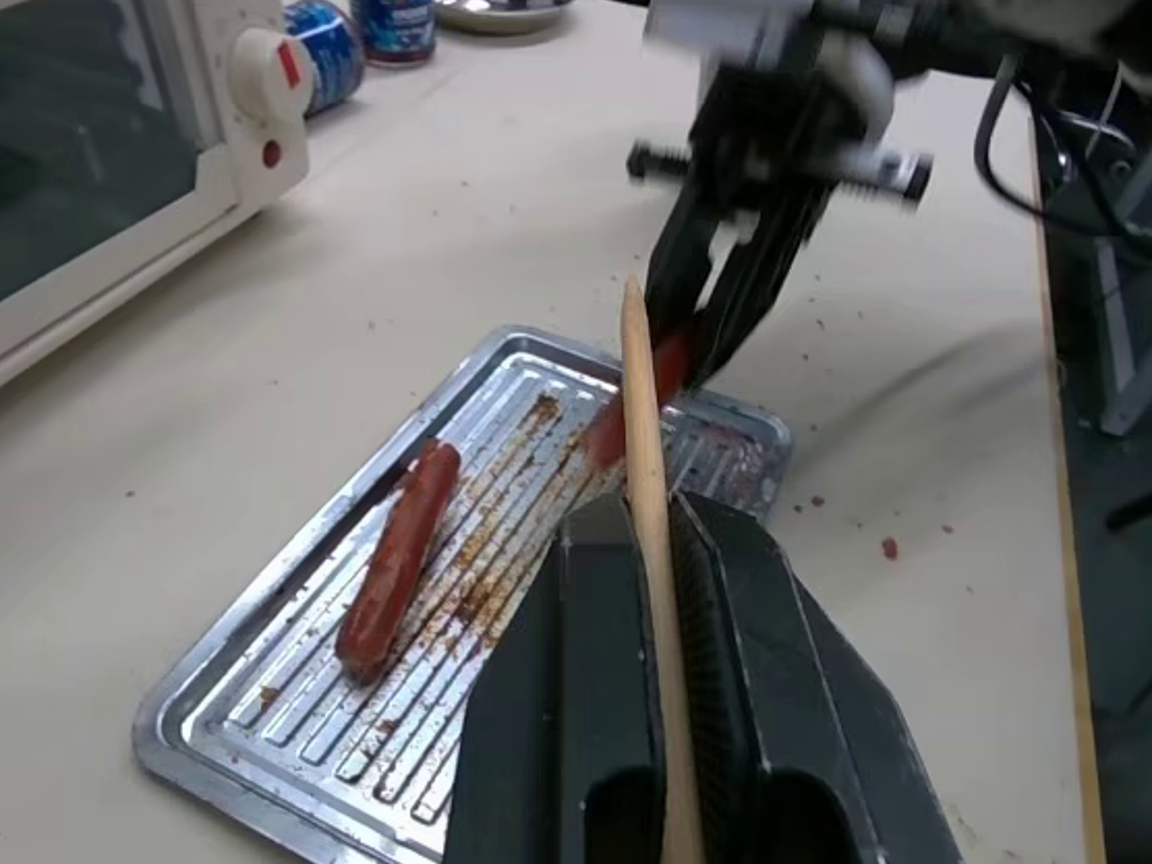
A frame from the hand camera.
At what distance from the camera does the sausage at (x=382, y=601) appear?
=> 24.9 centimeters
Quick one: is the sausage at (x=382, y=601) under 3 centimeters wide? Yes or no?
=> yes
